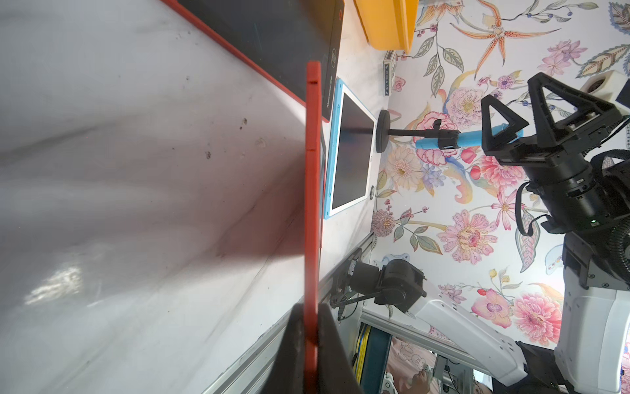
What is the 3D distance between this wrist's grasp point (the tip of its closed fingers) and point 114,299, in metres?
0.095

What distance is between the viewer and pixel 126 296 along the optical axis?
110 mm

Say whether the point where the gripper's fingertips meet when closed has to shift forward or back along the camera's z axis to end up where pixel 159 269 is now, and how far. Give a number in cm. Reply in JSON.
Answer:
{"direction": "forward", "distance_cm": 2.6}

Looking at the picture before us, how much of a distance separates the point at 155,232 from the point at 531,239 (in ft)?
2.828

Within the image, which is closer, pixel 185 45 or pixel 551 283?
pixel 185 45

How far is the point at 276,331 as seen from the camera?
0.831 feet

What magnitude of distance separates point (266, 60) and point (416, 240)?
73.0cm

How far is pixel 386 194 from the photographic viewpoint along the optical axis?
0.777m

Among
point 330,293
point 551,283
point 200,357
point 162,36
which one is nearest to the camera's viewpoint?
point 162,36

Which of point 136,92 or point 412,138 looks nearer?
point 136,92

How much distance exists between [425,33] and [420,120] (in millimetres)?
263

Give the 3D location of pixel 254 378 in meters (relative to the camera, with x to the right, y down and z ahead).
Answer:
(-0.060, 0.179, 0.226)

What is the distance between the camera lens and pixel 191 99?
124 mm

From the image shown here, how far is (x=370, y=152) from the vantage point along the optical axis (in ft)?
1.754

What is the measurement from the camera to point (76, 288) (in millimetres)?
92

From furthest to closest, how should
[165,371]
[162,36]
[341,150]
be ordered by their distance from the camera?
1. [341,150]
2. [165,371]
3. [162,36]

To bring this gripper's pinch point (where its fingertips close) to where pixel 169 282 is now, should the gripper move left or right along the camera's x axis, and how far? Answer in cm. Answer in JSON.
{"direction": "left", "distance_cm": 8.3}

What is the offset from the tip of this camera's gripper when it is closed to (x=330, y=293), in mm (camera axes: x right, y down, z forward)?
(36, 134, 334)

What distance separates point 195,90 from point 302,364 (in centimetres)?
13.4

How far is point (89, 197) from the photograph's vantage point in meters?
0.091

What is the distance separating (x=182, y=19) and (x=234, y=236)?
12.9cm

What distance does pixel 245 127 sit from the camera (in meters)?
0.164

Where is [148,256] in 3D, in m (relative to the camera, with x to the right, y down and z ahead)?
(-0.086, 0.031, 0.116)

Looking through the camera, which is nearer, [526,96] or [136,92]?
[136,92]

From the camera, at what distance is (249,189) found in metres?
0.177

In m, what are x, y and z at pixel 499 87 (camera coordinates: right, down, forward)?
(0.543, -0.283, 0.637)

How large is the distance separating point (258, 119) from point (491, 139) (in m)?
0.387
